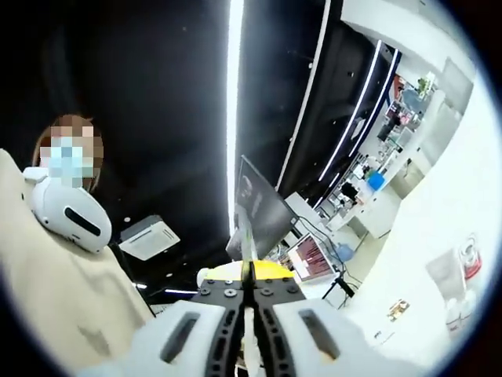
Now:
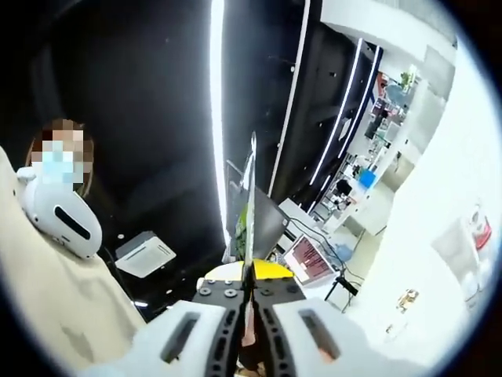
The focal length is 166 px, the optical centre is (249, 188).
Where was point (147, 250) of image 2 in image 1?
[151, 233]
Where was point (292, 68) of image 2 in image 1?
[310, 65]
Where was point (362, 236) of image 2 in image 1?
[365, 238]
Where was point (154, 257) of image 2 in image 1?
[158, 241]
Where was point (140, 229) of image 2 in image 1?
[147, 213]
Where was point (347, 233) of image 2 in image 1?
[351, 233]
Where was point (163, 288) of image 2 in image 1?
[163, 271]
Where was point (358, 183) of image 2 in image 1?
[366, 184]
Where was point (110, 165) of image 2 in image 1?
[121, 148]
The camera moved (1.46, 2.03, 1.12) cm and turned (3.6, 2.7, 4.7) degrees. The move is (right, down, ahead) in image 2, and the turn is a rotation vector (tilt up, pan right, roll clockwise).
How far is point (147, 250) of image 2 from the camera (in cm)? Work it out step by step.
Match in image 1: (151, 233)
Lens distortion: too large to triangulate
Depth ≈ 213.4 cm
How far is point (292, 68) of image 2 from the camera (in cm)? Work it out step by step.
Match in image 1: (310, 65)
Lens distortion: too large to triangulate
Depth ≈ 200.5 cm
